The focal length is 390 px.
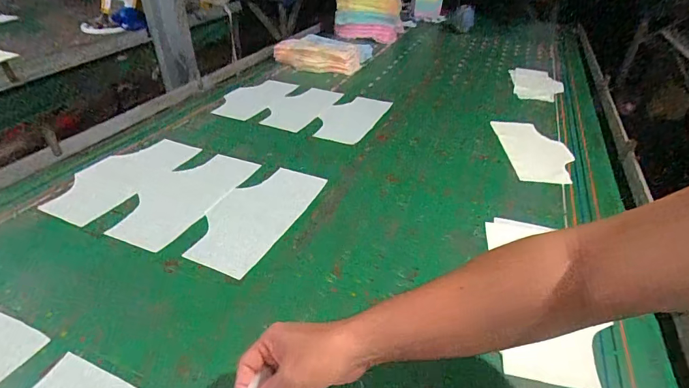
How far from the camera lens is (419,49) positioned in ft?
6.708

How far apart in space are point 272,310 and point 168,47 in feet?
5.556

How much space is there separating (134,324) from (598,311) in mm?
571

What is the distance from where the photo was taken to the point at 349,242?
0.717 m

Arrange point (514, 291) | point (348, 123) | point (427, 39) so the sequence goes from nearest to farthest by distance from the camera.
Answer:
1. point (514, 291)
2. point (348, 123)
3. point (427, 39)

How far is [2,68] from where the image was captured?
1351 millimetres

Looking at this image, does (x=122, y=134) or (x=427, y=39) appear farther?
(x=427, y=39)

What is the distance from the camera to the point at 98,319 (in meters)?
0.559

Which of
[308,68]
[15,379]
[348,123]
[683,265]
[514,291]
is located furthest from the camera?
[308,68]

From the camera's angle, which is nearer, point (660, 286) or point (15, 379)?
point (660, 286)

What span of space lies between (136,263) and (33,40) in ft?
6.070

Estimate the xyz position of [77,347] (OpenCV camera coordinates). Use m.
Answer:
(-0.355, 0.205, 0.523)

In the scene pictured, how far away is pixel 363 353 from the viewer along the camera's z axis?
0.400 m

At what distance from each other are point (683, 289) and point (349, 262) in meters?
0.444

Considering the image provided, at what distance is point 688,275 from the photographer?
12.61 inches

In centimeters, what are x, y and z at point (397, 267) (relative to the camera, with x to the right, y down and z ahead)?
(8.9, 12.4, 66.5)

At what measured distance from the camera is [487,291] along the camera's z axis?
1.288ft

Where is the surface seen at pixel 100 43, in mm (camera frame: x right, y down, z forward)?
(-1128, -694, 1813)

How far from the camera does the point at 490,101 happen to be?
4.821 feet

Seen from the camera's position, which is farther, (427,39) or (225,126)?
(427,39)

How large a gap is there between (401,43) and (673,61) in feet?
4.676

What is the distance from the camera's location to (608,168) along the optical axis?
5.106 feet

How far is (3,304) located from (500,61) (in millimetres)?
1909
